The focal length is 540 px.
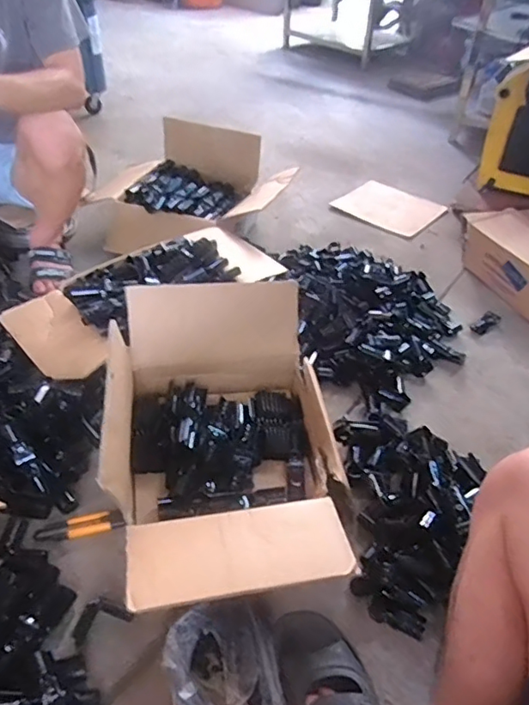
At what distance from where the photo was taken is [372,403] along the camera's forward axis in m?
1.074

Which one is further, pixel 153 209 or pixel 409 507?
pixel 153 209

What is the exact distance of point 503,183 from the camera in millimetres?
1633

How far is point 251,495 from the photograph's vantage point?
0.887 metres

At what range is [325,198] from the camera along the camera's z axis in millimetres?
1830

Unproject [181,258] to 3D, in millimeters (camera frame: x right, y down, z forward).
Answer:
(-181, -205, 1190)

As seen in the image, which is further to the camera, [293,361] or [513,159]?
[513,159]

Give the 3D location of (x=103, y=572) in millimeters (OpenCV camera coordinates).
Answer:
(-252, 345, 846)

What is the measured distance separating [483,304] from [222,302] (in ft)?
2.447

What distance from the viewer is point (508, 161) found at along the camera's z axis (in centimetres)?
160.8

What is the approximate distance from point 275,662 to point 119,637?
22.5cm

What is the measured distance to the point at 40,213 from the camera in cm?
135.6

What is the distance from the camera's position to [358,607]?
81.2cm

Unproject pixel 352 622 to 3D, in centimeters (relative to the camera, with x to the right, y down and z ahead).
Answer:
(12.9, 39.6, 78.9)

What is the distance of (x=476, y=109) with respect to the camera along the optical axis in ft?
7.209

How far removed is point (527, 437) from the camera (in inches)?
41.76

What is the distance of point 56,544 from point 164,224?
0.859m

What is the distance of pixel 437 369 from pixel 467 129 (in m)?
1.410

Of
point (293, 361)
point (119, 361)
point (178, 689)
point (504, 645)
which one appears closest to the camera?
point (504, 645)

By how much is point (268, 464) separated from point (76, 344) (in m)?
0.450

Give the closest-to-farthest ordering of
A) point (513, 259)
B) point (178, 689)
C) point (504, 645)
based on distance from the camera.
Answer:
point (504, 645) < point (178, 689) < point (513, 259)

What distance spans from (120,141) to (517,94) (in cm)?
171.4
